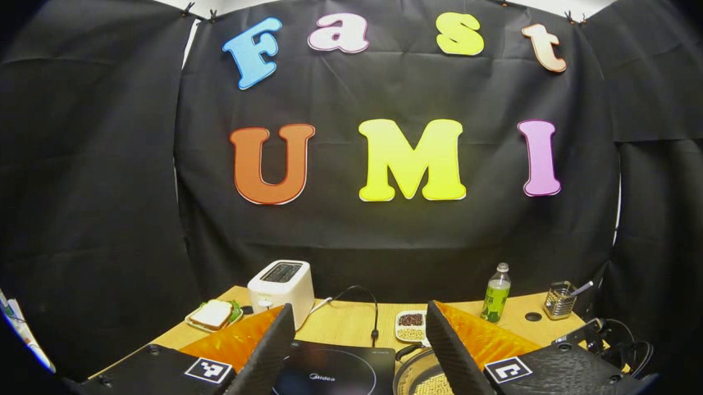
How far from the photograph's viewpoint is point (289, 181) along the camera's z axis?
84.6 cm

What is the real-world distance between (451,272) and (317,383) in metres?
0.603

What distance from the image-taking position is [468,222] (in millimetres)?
793

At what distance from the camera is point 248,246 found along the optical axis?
868mm

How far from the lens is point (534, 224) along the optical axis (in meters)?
0.763

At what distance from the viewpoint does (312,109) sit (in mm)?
831

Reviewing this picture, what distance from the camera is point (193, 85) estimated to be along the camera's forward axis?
34.52 inches

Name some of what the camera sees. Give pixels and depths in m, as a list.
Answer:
- sandwich (211, 316): 0.563 m

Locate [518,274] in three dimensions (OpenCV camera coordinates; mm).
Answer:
(600, 323, 773)

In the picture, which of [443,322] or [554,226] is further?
[554,226]

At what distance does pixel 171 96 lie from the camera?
0.836m

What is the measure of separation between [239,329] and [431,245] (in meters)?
0.772

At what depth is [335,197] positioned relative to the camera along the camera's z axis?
2.736 ft

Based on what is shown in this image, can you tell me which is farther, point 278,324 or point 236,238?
point 236,238

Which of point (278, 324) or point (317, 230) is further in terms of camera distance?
point (317, 230)

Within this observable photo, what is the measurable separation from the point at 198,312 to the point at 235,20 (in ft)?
4.293

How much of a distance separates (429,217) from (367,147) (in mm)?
320

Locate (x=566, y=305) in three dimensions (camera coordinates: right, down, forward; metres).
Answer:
(0.586, 0.344, 0.483)
